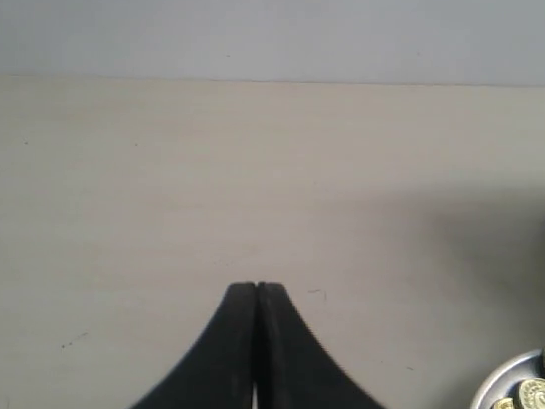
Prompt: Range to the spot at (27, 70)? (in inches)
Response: 25.3 inches.

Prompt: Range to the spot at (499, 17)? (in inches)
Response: 24.6 inches.

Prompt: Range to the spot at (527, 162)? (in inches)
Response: 20.6 inches.

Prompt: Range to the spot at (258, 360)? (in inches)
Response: 4.0 inches.

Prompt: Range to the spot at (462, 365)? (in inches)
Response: 12.6 inches.

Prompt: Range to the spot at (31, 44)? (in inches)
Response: 24.4 inches.

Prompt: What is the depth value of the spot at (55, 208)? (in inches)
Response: 16.8 inches.

